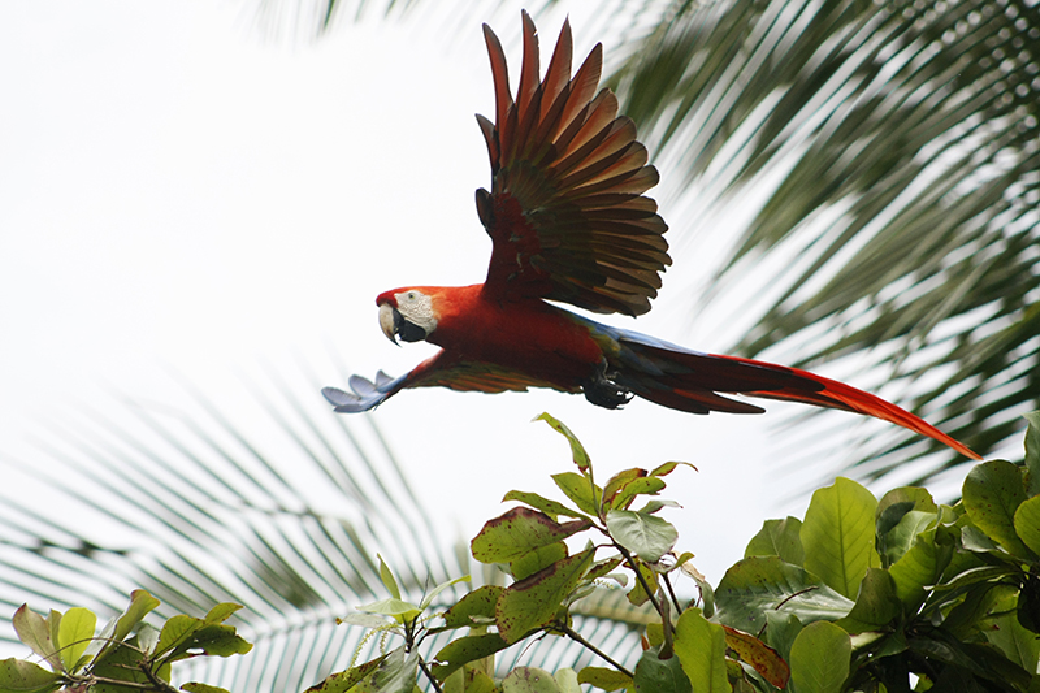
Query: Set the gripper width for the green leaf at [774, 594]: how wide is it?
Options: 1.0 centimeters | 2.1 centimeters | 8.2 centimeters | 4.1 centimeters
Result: 8.2 centimeters
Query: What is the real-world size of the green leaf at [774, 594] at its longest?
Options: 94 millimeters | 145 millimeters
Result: 145 millimeters
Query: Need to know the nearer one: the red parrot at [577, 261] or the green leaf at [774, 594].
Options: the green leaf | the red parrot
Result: the green leaf
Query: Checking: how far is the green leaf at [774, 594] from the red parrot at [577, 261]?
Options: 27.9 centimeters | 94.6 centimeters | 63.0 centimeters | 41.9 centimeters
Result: 63.0 centimeters
